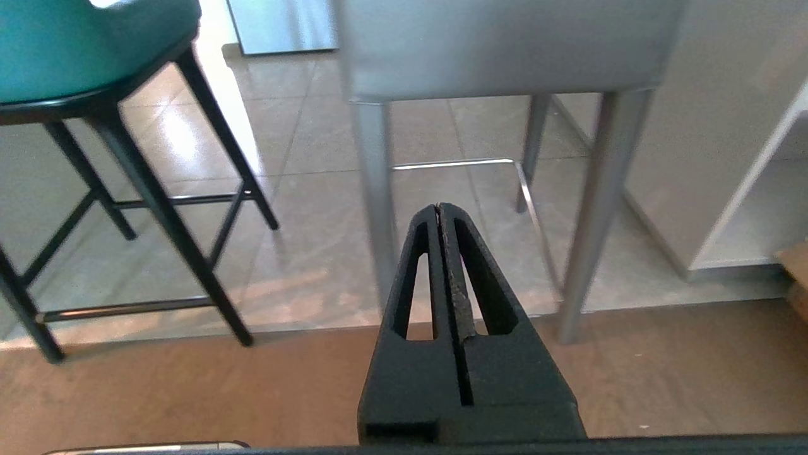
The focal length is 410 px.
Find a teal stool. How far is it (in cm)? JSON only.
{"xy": [83, 51], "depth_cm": 48.0}
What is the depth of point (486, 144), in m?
1.414
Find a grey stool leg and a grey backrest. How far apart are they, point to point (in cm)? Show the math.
Grey stool leg: pixel (623, 106), depth ≈ 50.6 cm
Grey backrest: pixel (425, 48), depth ≈ 44.7 cm
Offset across the image ≈ 25.6 cm
Depth offset = 50.6 - 44.7 = 5.9 cm
Straight-line distance = sqrt(offset across the image^2 + depth offset^2) = sqrt(25.6^2 + 5.9^2) = 26.3 cm
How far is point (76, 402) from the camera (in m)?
0.779
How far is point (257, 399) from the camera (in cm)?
76.8
